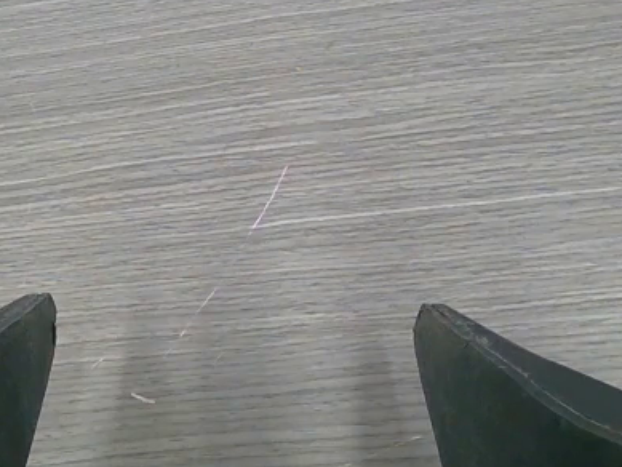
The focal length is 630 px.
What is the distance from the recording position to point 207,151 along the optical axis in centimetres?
23.3

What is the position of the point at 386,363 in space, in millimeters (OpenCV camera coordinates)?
(23, 40, 194)

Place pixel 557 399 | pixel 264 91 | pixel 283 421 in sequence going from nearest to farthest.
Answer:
pixel 557 399, pixel 283 421, pixel 264 91

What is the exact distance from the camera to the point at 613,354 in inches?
7.63

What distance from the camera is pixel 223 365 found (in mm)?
194

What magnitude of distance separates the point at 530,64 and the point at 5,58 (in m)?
0.215

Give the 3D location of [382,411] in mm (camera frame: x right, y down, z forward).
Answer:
(21, 53, 187)

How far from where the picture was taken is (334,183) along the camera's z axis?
0.738ft

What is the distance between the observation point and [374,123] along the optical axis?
23.6cm

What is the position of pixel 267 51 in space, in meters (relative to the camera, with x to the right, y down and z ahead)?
(-0.018, -0.074, 0.255)

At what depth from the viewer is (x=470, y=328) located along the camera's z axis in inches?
5.05

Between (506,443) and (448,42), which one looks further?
(448,42)

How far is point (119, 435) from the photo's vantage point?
18.4 centimetres

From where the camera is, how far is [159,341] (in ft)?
0.651

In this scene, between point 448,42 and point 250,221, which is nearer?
point 250,221

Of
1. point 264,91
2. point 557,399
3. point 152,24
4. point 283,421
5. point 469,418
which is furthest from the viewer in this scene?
point 152,24

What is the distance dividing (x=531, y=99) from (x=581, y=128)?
0.79 inches

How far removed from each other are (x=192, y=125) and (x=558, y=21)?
14.8 cm

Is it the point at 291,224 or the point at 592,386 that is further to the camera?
the point at 291,224

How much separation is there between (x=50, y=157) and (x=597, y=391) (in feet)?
0.674

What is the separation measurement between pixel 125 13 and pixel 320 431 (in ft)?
0.642

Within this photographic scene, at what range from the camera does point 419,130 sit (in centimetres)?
23.4

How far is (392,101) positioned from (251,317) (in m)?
0.099
